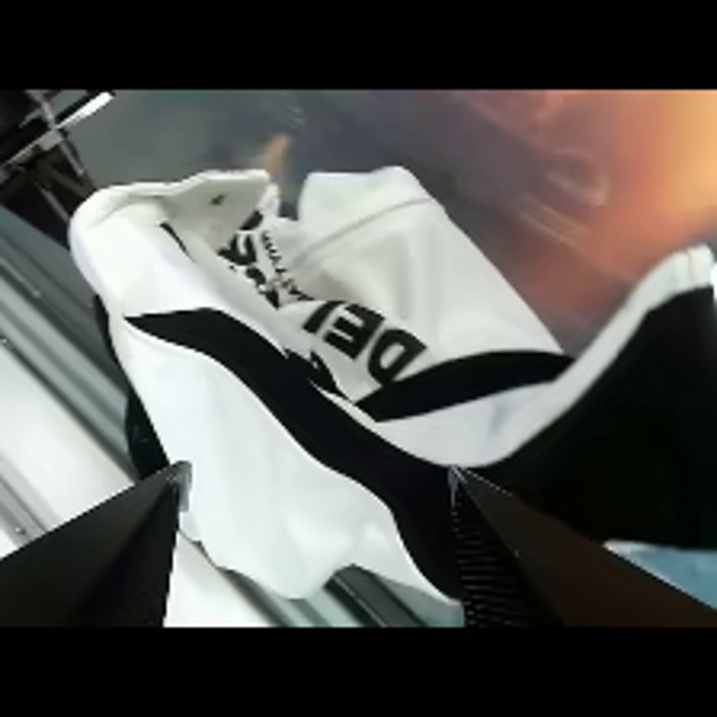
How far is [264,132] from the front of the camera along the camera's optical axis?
0.604 meters

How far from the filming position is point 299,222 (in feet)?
1.669

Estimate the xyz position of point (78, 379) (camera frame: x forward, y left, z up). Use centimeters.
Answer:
(61.7, 19.6, 1.5)

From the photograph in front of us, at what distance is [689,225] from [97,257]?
0.380 meters

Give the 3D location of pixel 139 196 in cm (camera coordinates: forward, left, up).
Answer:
(35.0, 8.2, 9.6)

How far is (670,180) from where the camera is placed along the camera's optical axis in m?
0.495

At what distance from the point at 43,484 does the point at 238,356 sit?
34.5 cm

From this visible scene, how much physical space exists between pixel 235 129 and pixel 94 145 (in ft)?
0.454

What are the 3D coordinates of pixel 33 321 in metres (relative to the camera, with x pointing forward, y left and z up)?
(0.647, 0.244, 0.067)

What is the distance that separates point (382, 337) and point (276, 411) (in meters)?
0.179

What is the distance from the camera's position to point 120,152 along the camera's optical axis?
0.648m

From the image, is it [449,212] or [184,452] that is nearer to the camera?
[184,452]

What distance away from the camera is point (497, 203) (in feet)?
1.737

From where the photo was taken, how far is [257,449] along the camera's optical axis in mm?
333

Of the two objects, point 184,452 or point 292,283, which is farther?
point 292,283

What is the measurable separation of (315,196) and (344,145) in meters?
0.094

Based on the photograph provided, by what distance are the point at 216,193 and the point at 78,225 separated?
3.33 inches

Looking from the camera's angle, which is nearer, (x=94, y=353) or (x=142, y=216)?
(x=142, y=216)

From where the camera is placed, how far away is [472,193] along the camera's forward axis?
1.762 ft

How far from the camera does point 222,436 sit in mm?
344

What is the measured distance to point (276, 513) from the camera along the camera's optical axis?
0.343m
